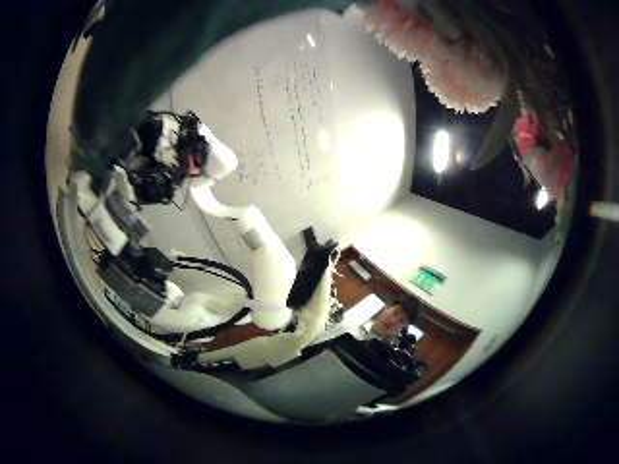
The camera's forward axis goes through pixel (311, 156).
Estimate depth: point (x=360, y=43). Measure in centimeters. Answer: 126.6cm.
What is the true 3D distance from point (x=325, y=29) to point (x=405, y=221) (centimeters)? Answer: 239.3cm.
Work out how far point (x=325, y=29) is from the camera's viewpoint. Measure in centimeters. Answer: 107.1cm.
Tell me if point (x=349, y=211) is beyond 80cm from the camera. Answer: Yes.
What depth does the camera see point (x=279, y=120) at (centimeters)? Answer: 104.3cm.
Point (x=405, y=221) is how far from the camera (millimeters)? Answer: 1647mm.
